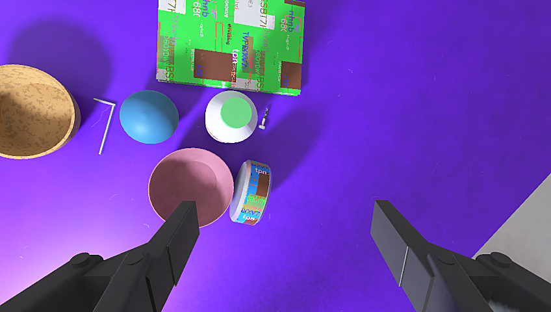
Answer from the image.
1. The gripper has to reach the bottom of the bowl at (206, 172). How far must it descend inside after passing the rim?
4.5 centimeters
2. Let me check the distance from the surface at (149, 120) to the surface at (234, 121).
11.2 centimeters
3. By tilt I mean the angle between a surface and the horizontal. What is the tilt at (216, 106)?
59°
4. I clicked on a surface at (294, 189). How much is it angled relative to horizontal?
0°
